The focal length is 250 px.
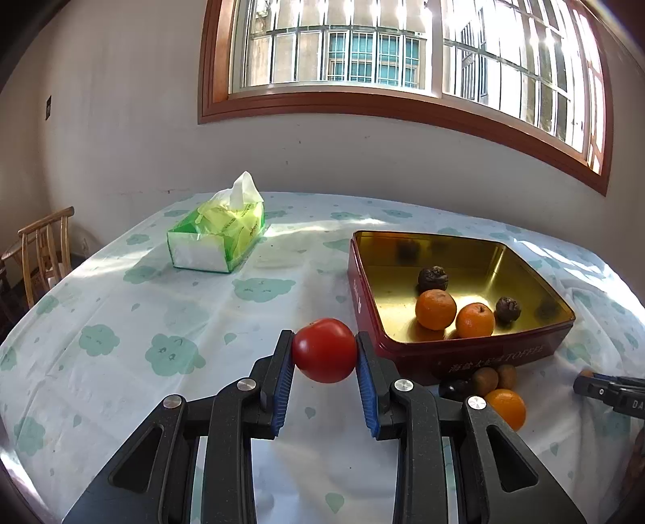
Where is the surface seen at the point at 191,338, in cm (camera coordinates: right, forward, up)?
(-12.0, 19.6, -5.9)

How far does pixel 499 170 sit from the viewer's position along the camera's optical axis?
0.557 metres

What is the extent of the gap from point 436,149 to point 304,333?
27.01 inches

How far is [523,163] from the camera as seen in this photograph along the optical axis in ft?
1.699

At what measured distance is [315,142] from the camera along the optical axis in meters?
0.645

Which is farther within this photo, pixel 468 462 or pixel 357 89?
pixel 357 89

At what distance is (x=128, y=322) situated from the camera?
0.655 feet

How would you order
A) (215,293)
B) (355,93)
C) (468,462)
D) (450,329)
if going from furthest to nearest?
(355,93) → (215,293) → (450,329) → (468,462)

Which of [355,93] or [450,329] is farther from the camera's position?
[355,93]

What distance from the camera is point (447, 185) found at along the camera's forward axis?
626mm

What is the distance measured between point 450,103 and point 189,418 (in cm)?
88.2

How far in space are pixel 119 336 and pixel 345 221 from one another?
39.8 centimetres

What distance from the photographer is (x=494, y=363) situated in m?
0.162

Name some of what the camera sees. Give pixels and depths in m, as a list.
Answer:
- tomato (325, 350): 0.102 m
- table (121, 306): 0.217 m
- tin (464, 351): 0.148 m

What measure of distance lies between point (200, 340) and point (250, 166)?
2.193ft

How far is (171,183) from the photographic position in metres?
0.794

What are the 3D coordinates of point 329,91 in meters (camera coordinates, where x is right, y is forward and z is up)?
(0.017, 0.552, 0.504)

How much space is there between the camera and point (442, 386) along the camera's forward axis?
0.155 meters
